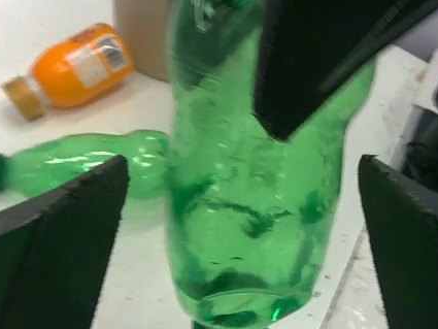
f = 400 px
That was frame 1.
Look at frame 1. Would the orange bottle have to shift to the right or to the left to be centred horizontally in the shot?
Right

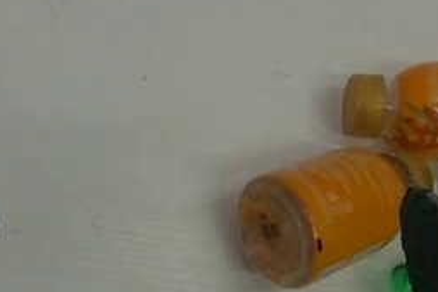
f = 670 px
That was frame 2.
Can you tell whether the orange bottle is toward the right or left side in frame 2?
Right

